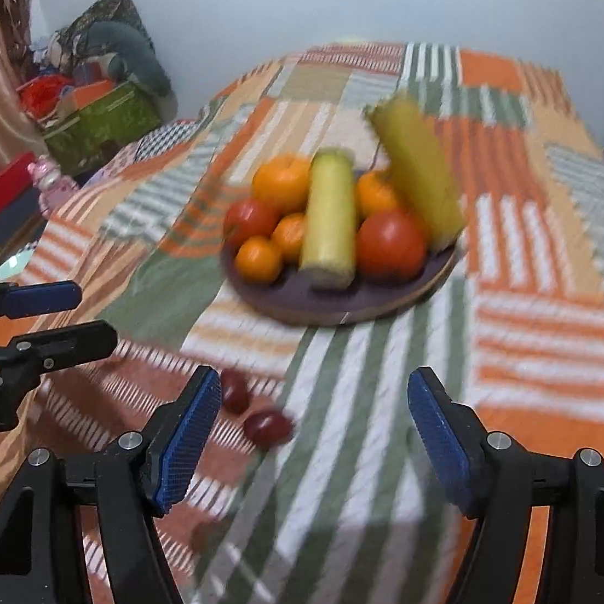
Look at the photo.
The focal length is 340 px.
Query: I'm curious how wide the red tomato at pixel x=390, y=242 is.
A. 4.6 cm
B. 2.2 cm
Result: A. 4.6 cm
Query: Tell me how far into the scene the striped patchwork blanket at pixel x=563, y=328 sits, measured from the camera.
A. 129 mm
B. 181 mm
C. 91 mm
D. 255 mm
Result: B. 181 mm
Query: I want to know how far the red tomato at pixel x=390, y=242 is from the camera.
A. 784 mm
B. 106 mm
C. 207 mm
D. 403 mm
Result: C. 207 mm
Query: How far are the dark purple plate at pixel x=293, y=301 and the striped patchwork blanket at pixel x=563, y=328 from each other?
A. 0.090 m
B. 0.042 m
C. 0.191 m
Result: C. 0.191 m
